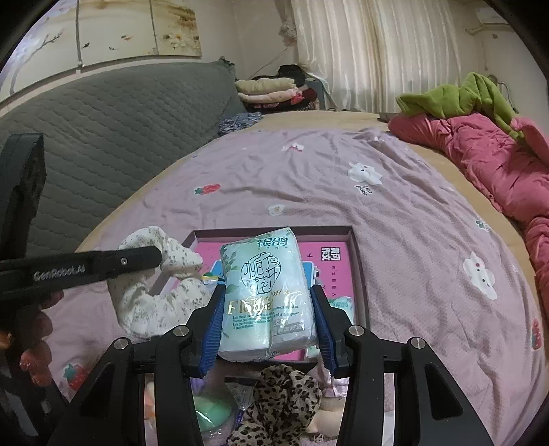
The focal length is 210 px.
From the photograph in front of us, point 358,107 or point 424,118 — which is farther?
point 358,107

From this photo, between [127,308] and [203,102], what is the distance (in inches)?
51.99

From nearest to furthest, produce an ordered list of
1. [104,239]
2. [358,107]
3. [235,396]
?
[235,396]
[104,239]
[358,107]

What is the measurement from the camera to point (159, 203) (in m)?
0.554

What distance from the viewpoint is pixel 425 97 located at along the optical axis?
55.7 centimetres

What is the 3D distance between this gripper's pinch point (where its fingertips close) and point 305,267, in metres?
0.196

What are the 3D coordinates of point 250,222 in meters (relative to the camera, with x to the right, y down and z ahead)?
(-0.042, -0.026, 0.432)

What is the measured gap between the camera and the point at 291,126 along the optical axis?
1.075 m

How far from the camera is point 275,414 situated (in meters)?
0.129

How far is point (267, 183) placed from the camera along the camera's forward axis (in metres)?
0.530

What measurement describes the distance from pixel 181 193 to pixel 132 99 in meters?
0.560

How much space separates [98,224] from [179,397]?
0.743 meters

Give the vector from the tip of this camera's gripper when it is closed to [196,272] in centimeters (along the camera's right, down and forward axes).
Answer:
(-6.8, -0.3, 5.2)

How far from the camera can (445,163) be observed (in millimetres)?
554

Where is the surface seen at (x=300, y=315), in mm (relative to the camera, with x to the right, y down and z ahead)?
(14, 37, 94)

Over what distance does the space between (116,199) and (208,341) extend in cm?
76.9

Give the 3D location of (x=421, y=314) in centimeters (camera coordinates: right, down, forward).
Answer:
(19.9, 10.5, 21.3)

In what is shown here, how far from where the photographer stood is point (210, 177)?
0.628m

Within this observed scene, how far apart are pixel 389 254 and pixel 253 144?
68.6cm

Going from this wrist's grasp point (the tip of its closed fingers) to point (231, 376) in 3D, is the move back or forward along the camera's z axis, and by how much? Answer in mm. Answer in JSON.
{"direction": "forward", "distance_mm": 62}

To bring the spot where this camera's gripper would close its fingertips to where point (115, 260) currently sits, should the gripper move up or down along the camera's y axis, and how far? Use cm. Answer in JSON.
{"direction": "up", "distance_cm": 2.0}

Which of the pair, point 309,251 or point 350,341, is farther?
point 309,251

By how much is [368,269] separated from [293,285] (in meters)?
0.226

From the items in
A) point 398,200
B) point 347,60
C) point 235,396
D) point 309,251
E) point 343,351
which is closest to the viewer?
point 343,351

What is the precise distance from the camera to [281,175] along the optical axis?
557 millimetres

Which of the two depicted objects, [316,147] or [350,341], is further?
[316,147]

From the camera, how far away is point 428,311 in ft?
0.696
